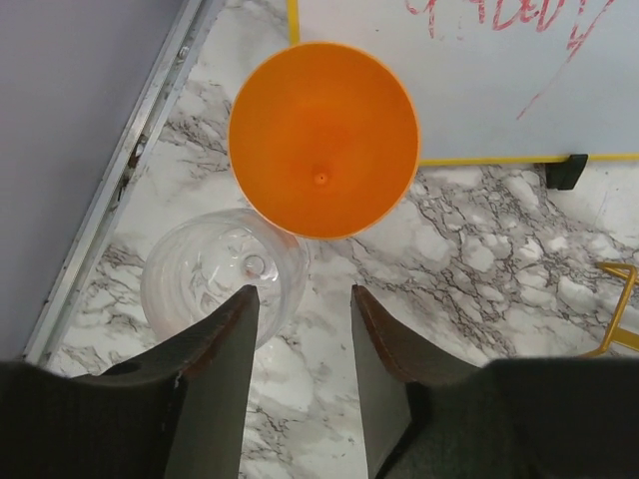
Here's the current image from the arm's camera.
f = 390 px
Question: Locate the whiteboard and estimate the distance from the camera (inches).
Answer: (448, 71), 9.6 inches

